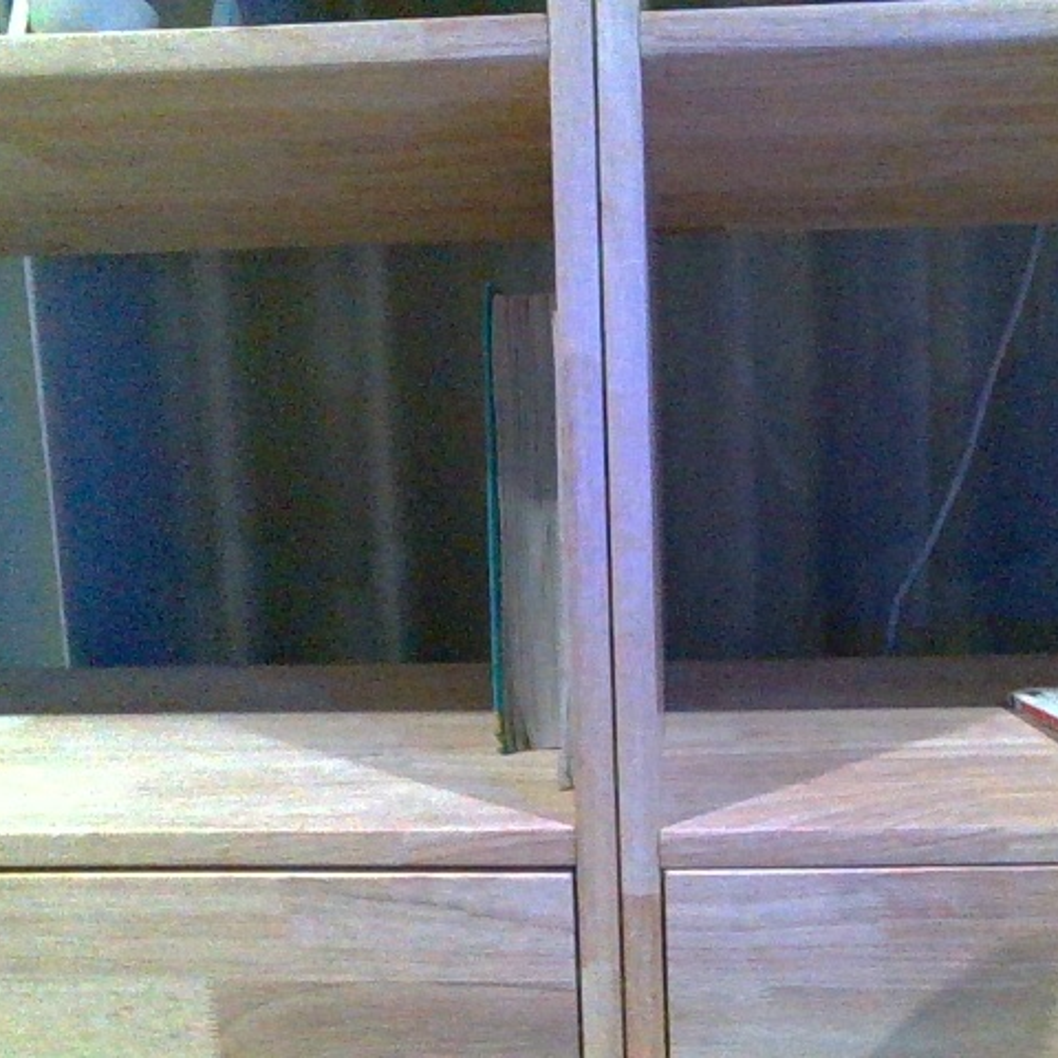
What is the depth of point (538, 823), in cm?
38.7
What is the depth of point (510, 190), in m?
0.358
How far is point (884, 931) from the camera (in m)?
0.380
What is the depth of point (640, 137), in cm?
35.6
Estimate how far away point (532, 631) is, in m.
0.473
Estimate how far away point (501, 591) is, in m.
0.467
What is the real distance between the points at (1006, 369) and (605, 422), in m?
0.445
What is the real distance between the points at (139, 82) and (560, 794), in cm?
36.1
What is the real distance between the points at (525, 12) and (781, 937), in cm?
40.3
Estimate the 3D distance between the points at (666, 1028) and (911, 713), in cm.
22.9
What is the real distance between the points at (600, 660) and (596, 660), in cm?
0.2
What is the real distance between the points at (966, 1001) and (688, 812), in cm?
14.7
